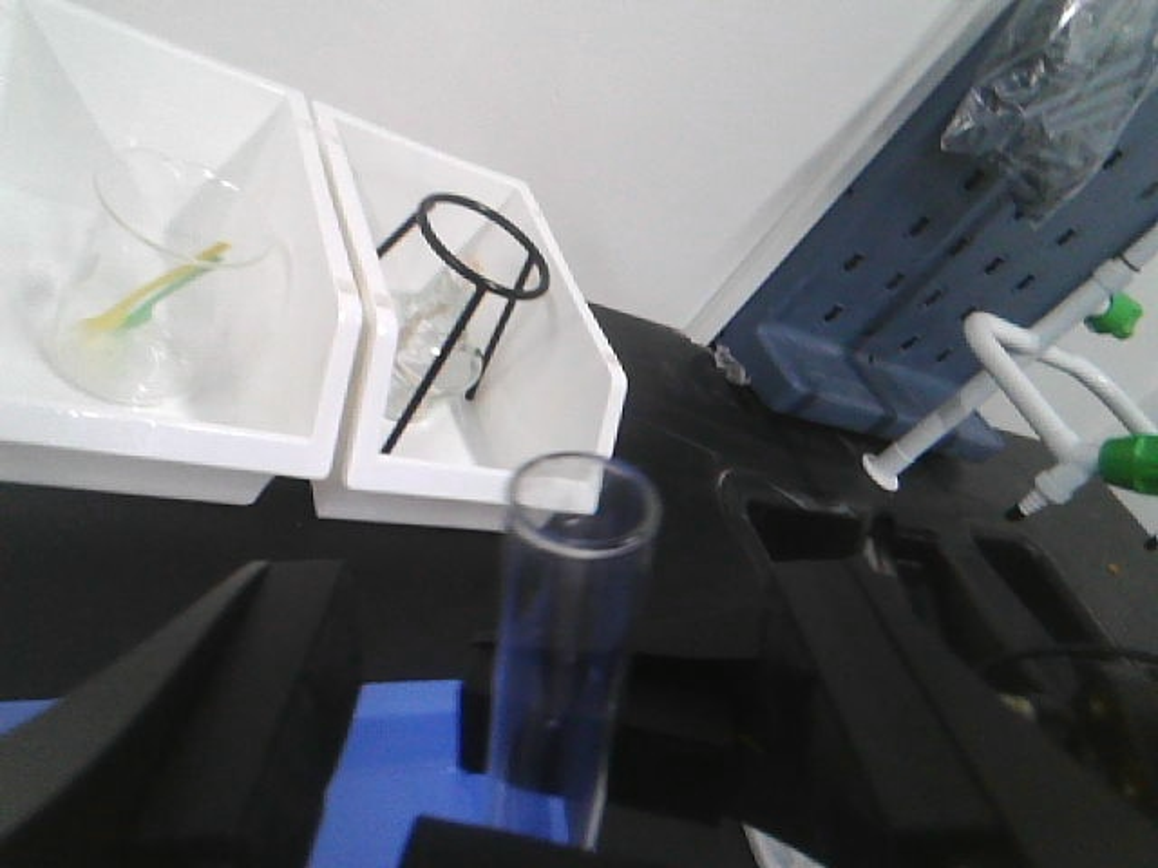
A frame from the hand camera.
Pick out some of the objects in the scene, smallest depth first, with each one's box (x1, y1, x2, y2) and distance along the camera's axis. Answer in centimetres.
- clear plastic cup: [489, 454, 660, 850], 11.1 cm
- blue mat: [0, 682, 490, 868], 38.3 cm
- yellow green stick: [81, 241, 230, 333], 42.8 cm
- white plastic bin: [0, 0, 360, 503], 46.6 cm
- white plastic bin: [313, 103, 626, 530], 52.5 cm
- clear plastic bag: [941, 0, 1158, 221], 67.4 cm
- white green pipe: [863, 226, 1158, 492], 75.7 cm
- blue perforated panel: [718, 40, 1158, 438], 92.1 cm

